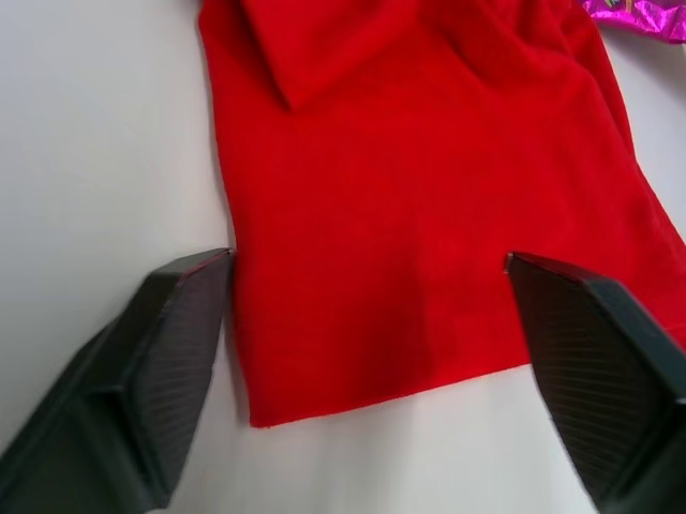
[request] From the camera, how far is the spot at pixel [392, 189]? Report lengths in centimeters. Just the number.
[reply] 12.4
[request] From the camera, how far is the spot at pixel [575, 449]? Report lengths in centimeters. Just the number.
[reply] 7.3
[request] From the camera, how far is the spot at pixel [342, 56]? Report lengths in centimeters. Just the number.
[reply] 12.8
